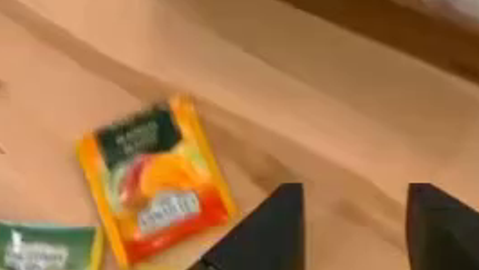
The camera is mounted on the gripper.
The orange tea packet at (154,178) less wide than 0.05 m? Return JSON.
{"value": false}
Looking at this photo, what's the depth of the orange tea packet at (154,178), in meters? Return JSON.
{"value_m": 0.311}
